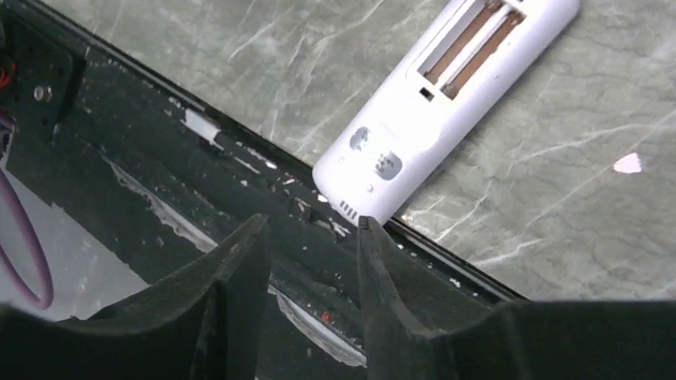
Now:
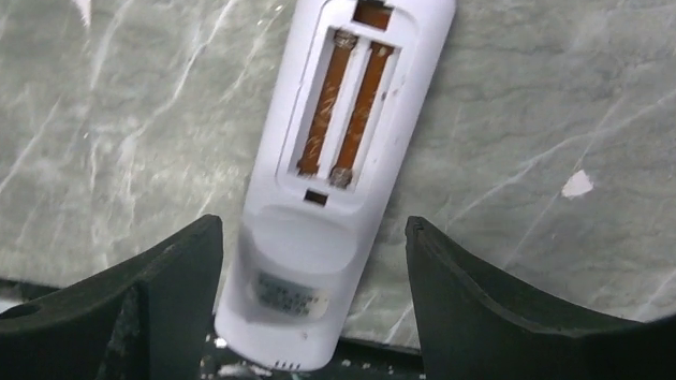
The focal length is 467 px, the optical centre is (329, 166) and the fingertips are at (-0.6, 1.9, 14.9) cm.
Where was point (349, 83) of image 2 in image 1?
[483, 32]
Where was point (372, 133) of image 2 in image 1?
[480, 66]
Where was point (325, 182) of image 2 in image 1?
[438, 89]
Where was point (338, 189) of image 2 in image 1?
[444, 95]
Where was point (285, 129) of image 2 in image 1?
[428, 42]
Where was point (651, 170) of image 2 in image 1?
out of view
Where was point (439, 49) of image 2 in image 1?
[552, 29]
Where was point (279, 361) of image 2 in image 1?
[343, 202]
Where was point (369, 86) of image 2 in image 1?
[496, 40]
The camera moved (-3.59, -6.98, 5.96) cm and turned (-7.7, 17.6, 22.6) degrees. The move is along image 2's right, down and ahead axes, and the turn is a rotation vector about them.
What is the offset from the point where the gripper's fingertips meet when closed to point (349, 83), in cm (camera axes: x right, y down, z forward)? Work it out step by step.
Match in image 1: (483, 32)
Lens distortion: small
Corrected for the turn = (483, 32) rotated by (7.7, -17.6, -22.6) degrees = (266, -55)
Disparity in y = -55 − 83 = -138 px
Pixels from centre = -55 − 166 = -221 px
Depth = (focal length × move down − pixels from centre × move ahead) / disparity = (467 × (-6.98) − (-221) × 5.96) / (-138) = (-3259.66 − (-1317.16)) / (-138) = -1942.5 / (-138) = 14.1 cm
Right of the camera = (x − centre x) × depth / focal length = (349 − 329) × 14.1 / 467 = 0.6 cm
Down from the camera = (y − centre y) × depth / focal length = (83 − 166) × 14.1 / 467 = -2.5 cm
Offset = (right, down, depth) − fingertips = (0.6, -2.5, 14.1) − (-0.6, 1.9, 14.9) = (1.2, -4.4, -0.8) cm
Between the fingers? no
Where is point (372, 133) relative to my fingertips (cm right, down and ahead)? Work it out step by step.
Match in image 1: (480, 66)
Lens distortion: small
Corrected for the turn = (480, 66) rotated by (7.7, -17.6, -22.6) degrees = (276, -19)
Disparity in y = -19 − 133 = -152 px
Pixels from centre = -19 − 166 = -185 px
Depth = (focal length × move down − pixels from centre × move ahead) / disparity = (467 × (-6.98) − (-185) × 5.96) / (-152) = (-3259.66 − (-1102.6)) / (-152) = -2157.06 / (-152) = 14.2 cm
Right of the camera = (x − centre x) × depth / focal length = (372 − 329) × 14.2 / 467 = 1.3 cm
Down from the camera = (y − centre y) × depth / focal length = (133 − 166) × 14.2 / 467 = -1.0 cm
Offset = (right, down, depth) − fingertips = (1.3, -1.0, 14.2) − (-0.6, 1.9, 14.9) = (1.9, -2.9, -0.7) cm
Between the fingers? no
